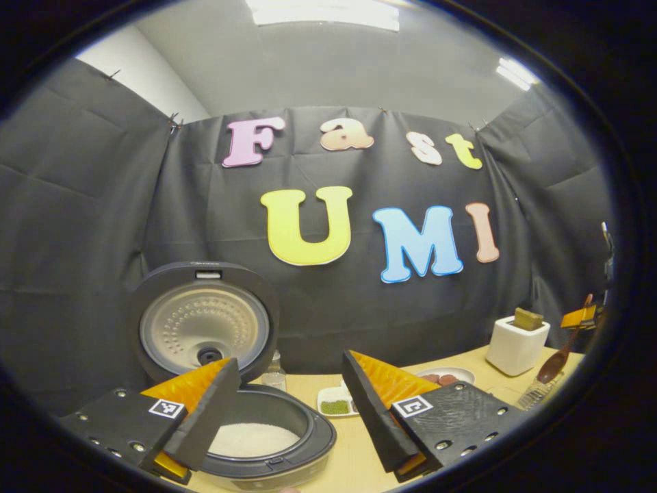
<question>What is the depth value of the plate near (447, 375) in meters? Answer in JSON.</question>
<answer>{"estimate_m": 0.519}</answer>
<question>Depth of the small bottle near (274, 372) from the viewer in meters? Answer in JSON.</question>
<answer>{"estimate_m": 0.471}</answer>
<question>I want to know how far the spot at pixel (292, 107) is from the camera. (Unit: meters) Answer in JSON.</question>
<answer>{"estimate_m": 1.030}</answer>
